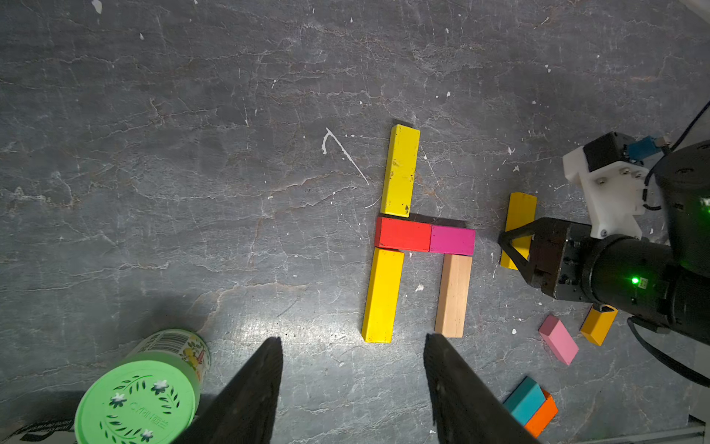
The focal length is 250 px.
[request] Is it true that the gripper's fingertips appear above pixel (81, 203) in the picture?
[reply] No.
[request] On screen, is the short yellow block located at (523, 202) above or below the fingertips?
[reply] Above.
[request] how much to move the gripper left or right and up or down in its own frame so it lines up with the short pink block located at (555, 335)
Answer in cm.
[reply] Right 27 centimetres, down 20 centimetres.
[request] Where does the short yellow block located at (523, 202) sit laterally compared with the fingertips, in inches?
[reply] Right 8 inches.
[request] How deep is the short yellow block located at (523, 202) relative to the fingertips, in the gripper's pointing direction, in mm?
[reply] Roughly 221 millimetres.
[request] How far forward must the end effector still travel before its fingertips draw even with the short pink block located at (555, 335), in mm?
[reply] Roughly 162 millimetres.
